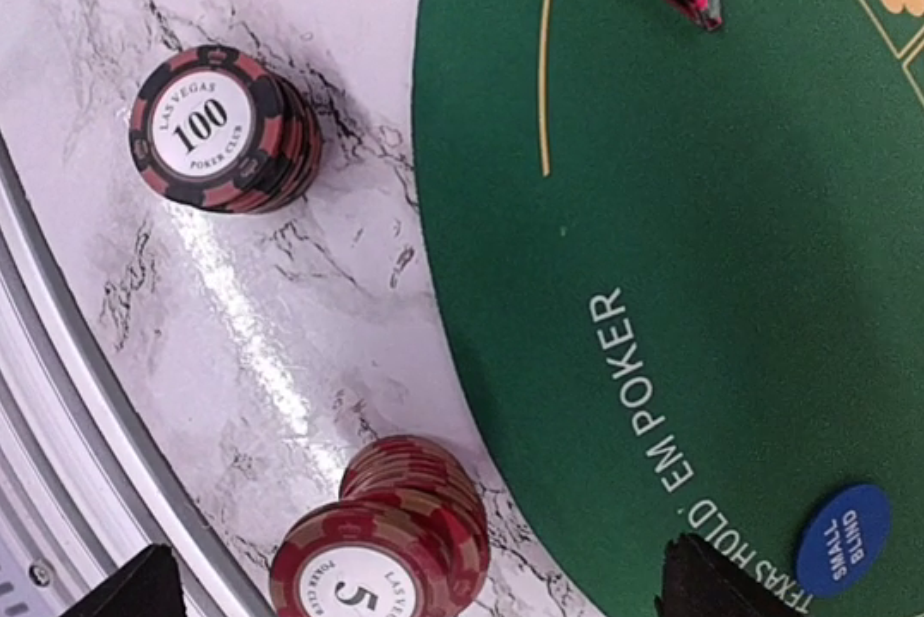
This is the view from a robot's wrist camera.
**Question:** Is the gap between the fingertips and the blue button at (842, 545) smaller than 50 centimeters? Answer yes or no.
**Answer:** Yes

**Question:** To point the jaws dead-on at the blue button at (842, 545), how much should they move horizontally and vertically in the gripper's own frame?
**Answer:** Right by 16.2 centimeters, down by 7.7 centimeters

